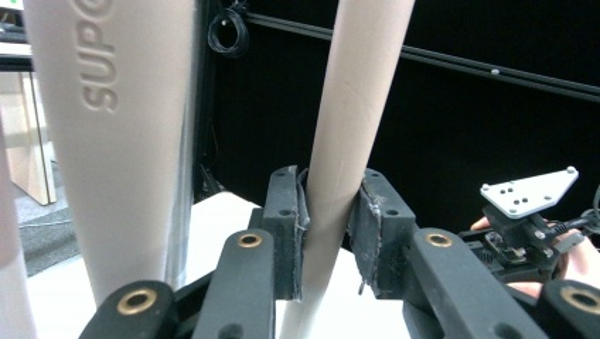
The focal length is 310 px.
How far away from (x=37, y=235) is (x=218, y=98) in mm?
968

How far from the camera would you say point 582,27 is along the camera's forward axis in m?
0.862

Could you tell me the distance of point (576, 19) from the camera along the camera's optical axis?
2.829ft

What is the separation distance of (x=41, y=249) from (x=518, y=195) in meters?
1.600

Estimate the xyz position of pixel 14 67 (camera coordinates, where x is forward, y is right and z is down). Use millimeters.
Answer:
(809, -755, -273)

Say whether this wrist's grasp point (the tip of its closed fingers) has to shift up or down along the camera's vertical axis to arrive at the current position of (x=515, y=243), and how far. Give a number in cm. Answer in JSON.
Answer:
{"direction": "down", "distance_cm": 6.3}

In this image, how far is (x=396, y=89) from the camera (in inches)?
43.64

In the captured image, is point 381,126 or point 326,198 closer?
point 326,198

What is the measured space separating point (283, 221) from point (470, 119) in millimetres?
1134

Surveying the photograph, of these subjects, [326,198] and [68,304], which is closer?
[326,198]

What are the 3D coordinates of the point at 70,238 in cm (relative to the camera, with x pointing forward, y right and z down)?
(131.7, -99.4, 29.6)

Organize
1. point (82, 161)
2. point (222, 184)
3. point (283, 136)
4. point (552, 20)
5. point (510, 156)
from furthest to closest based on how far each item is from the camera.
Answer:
point (222, 184)
point (283, 136)
point (510, 156)
point (552, 20)
point (82, 161)

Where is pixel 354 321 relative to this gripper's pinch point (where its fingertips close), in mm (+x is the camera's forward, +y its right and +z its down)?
(330, 69, 213)

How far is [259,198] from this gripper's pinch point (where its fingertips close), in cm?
142.5

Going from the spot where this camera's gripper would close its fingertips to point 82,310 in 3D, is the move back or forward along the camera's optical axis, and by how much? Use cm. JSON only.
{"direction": "forward", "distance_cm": 26.2}

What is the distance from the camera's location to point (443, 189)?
3.715 feet

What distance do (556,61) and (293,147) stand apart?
936 mm

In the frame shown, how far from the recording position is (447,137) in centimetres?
108.0

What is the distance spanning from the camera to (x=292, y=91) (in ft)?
4.204

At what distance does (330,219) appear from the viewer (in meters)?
0.095

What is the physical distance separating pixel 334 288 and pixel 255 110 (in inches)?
40.64

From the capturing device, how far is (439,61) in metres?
1.019

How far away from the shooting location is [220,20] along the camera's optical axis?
3.976ft

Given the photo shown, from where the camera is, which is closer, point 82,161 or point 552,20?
point 82,161

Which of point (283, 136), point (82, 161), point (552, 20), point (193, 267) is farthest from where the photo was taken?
point (283, 136)

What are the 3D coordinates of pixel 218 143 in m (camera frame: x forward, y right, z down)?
(1.532, -0.405, -0.132)

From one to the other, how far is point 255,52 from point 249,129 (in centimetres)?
33.6
